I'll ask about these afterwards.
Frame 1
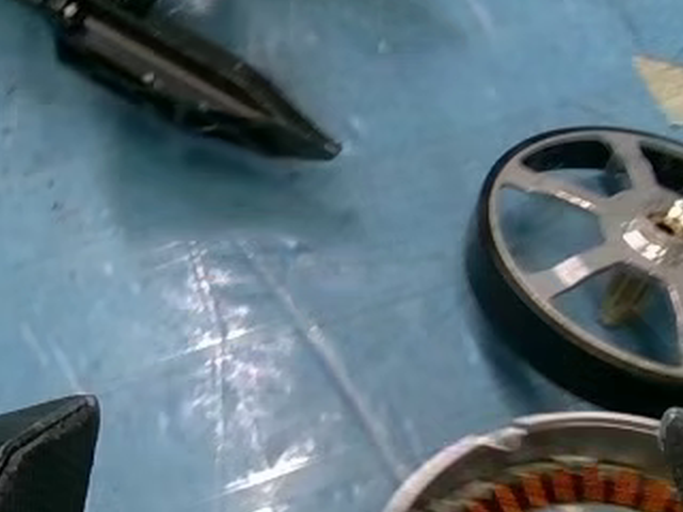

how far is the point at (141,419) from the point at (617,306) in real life 119 millimeters
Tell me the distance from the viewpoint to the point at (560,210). 231 millimeters
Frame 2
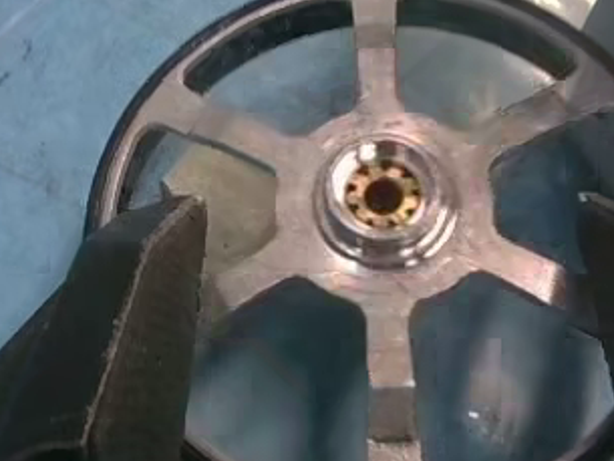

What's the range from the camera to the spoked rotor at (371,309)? 113 millimeters
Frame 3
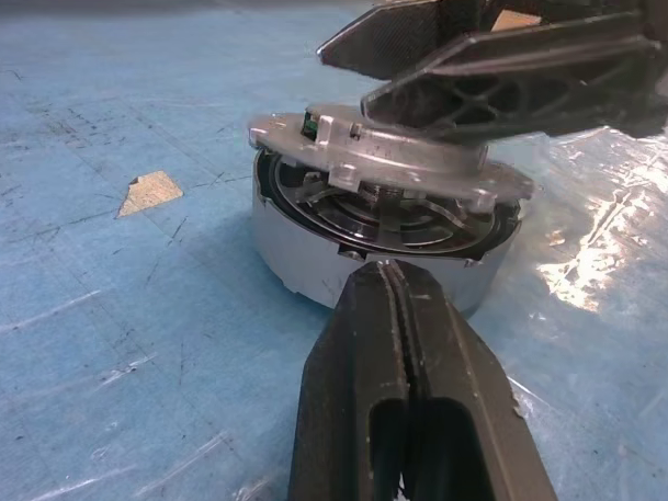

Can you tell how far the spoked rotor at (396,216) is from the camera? 134 millimeters
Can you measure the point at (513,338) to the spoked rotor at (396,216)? 61 millimeters
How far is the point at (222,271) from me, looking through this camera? 152 millimeters
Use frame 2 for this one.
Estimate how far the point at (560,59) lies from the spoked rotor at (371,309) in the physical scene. 52 millimeters
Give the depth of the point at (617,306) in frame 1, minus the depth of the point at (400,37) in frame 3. 34 millimeters
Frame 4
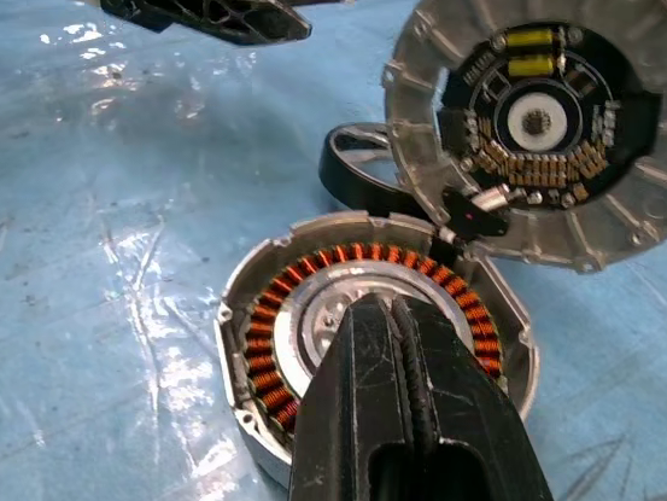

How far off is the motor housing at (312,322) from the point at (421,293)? 37 millimeters
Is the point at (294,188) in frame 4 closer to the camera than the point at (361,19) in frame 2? no
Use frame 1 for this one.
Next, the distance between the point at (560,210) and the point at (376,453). 83 millimeters
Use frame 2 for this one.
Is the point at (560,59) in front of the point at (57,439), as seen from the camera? no
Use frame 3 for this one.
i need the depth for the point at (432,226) 135 millimeters
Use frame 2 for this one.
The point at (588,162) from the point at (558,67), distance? 18 millimeters
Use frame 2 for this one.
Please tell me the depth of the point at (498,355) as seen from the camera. 127 millimeters
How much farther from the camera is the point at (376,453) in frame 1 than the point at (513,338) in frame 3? 54 millimeters
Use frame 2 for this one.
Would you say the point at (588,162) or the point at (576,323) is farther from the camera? the point at (588,162)
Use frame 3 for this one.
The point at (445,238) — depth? 132 millimeters
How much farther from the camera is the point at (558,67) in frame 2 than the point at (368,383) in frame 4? 61 millimeters
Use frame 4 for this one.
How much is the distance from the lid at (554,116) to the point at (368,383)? 101 millimeters
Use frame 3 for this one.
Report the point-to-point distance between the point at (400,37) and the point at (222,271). 113 millimeters
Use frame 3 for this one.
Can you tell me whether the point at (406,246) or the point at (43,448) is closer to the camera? the point at (43,448)
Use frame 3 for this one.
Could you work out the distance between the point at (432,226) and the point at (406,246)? 14 millimeters
